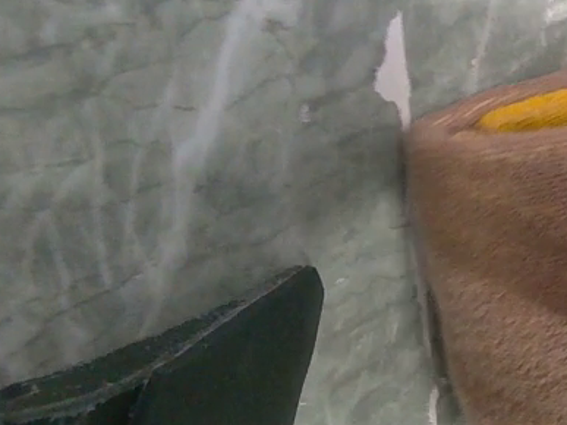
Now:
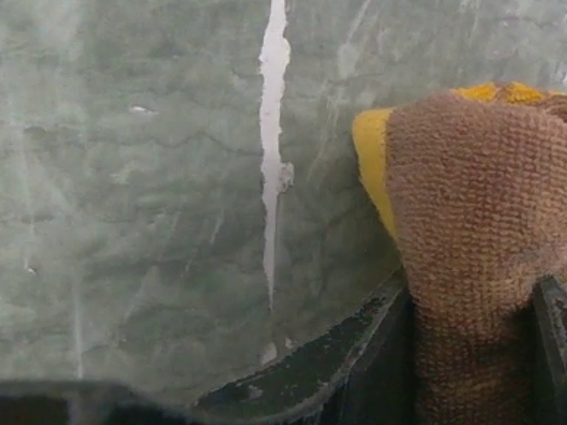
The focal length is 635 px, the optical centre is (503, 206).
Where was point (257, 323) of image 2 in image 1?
[424, 376]
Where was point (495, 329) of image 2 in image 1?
moved
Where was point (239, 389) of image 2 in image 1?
on the gripper
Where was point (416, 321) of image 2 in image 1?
moved
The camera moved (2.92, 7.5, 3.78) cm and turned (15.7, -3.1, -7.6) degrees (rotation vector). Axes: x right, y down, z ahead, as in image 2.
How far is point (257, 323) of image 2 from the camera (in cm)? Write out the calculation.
Match in image 1: (424, 376)
Lens distortion: small
With the camera's turn undone = (424, 376) rotated by (-15.7, 3.1, 7.6) degrees = (415, 569)
Shift in y = 569 - 323 = 246 px
Pixels from centre = 569 - 206 = 363 px
Depth = (focal length · move down - pixels from centre · move ahead) / shift = (635 · 7.5 - 363 · 3.78) / 246 = (4762.5 - 1372.14) / 246 = 3390.36 / 246 = 13.8 cm
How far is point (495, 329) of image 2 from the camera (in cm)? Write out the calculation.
Match in image 1: it moved, so can't triangulate
Depth by eye ≈ 12.9 cm
